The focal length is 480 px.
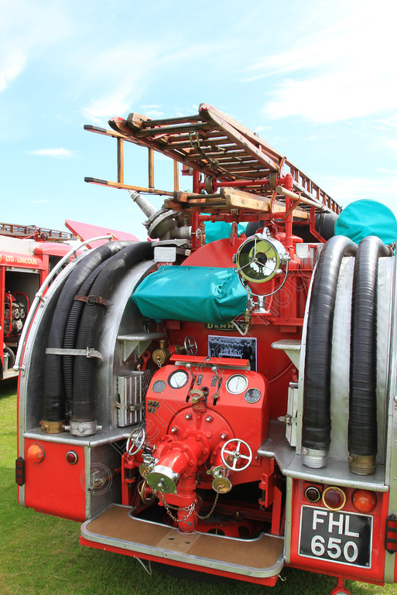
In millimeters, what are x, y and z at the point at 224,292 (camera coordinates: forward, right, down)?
(3693, 201, -42)

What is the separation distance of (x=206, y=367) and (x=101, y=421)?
0.94 m

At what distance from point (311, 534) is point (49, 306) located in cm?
261

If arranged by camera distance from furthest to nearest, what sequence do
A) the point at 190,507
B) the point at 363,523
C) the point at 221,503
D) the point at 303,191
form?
the point at 303,191, the point at 221,503, the point at 190,507, the point at 363,523

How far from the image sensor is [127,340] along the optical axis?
3.91 meters

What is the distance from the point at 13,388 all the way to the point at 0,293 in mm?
2394

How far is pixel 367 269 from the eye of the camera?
10.6 feet

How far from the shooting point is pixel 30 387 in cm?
386

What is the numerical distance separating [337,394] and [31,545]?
305 cm

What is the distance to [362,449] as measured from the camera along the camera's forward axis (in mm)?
2883

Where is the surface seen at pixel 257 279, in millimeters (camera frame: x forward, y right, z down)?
(3427, 418, -127)

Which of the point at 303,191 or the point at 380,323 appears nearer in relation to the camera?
the point at 380,323

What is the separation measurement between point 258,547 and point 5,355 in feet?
24.8

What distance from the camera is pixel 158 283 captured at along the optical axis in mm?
3972

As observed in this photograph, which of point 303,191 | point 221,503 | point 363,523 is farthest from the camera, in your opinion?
point 303,191

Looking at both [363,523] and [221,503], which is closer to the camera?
[363,523]

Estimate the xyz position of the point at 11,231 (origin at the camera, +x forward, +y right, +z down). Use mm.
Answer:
(13559, -5222, -1845)

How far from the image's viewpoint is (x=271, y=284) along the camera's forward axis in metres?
3.66

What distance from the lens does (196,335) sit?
171 inches

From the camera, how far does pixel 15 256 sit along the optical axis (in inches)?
380

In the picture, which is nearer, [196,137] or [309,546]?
[309,546]

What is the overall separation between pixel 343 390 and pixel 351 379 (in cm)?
11

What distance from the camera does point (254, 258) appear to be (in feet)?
11.2
